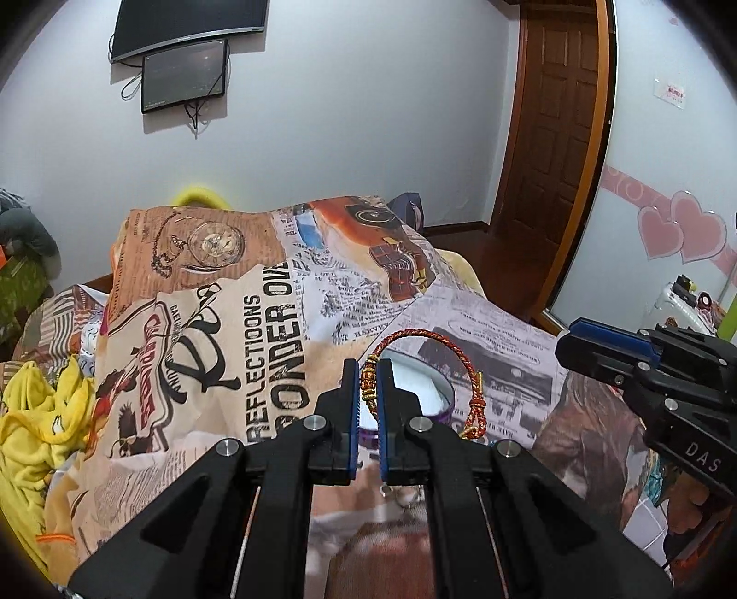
Operator: Please tell me the depth of the point at (559, 470) as seen from the camera. Give it in m. Format: JSON
Robot: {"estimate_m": 0.181}
Operator: What's the length of the vector from the point at (348, 528) to the point at (498, 179), in m? Format: JSON
Robot: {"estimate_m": 2.324}
Operator: What's the distance to the point at (170, 118) from the camera position, in m? Format: JSON
Robot: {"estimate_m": 0.835}
Operator: Quick one: depth of the point at (348, 528), in m? Format: JSON
Robot: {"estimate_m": 0.152}
Operator: I want to know how far the point at (346, 519) is from the camera. Give it in m. Format: JSON
Robot: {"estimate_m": 0.159}
Operator: Compared with the point at (310, 230), is the point at (384, 328) closer to the camera? Format: JSON
Robot: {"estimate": true}
